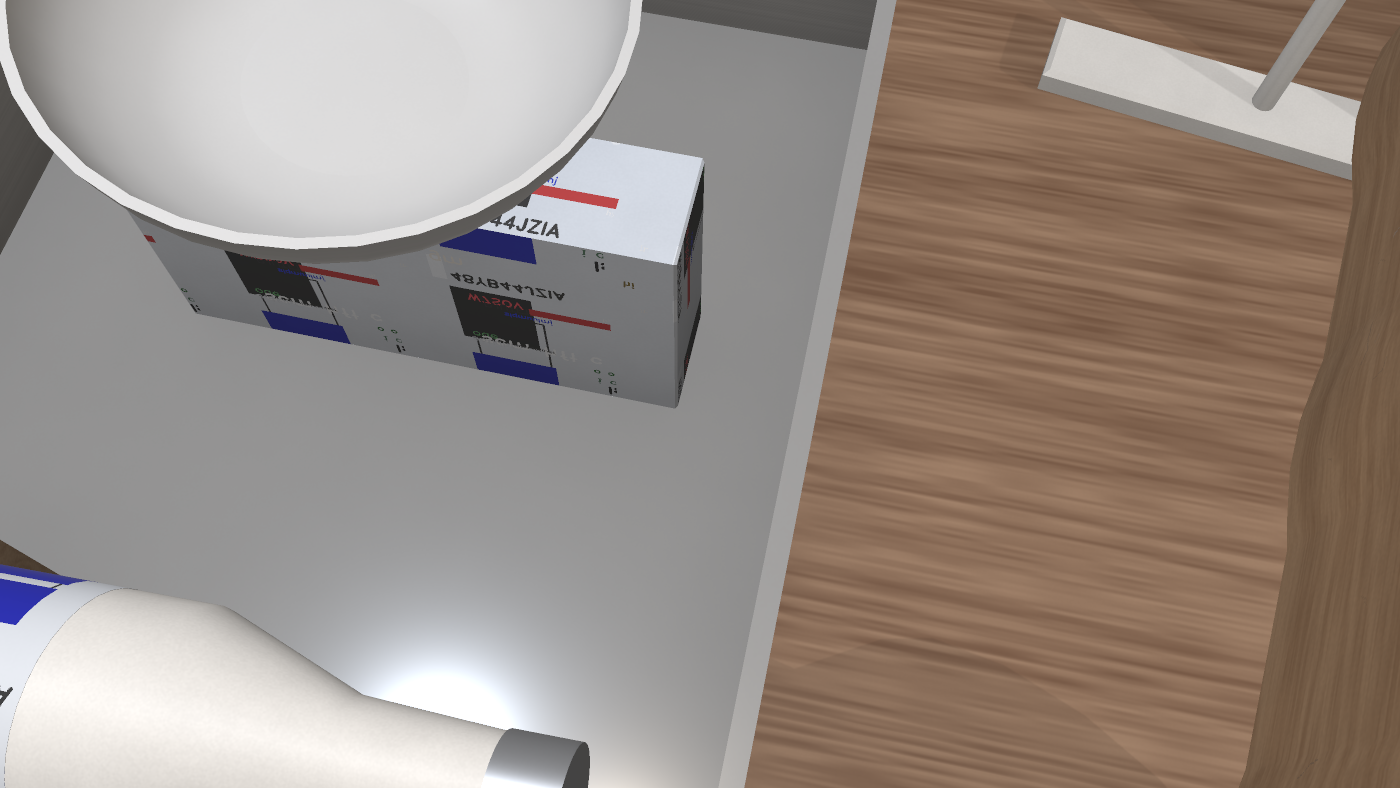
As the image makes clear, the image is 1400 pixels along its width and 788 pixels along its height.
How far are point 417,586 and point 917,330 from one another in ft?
0.625

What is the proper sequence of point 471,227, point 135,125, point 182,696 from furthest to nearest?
point 135,125 > point 471,227 > point 182,696

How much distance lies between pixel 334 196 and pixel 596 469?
12.4 cm

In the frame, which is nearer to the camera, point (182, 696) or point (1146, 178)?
point (182, 696)

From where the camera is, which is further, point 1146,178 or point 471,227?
point 1146,178

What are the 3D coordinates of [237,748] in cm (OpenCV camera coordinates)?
(-9.9, 7.6, 26.1)

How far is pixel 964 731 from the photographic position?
1.226 feet

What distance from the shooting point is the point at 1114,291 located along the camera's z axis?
43.7 centimetres

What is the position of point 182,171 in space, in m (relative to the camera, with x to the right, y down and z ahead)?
(-0.139, -0.060, 0.329)

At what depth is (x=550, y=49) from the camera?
35.6 cm

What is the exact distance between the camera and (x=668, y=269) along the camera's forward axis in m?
0.339

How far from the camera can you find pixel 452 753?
0.869 feet

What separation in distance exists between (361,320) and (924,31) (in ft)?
0.812

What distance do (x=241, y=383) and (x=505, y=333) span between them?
10.0 centimetres

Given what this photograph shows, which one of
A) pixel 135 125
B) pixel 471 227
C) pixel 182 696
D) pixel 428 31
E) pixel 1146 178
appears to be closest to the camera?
pixel 182 696

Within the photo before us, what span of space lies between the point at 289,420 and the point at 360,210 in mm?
106

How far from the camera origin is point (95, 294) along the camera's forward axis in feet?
1.422

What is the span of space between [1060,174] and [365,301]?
10.08 inches

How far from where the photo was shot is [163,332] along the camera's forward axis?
0.427 m

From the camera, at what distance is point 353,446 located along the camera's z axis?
0.409 meters

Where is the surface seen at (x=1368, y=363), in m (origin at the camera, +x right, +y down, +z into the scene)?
(0.124, -0.006, 0.228)

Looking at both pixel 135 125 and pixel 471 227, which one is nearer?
pixel 471 227

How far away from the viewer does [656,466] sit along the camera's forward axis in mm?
406
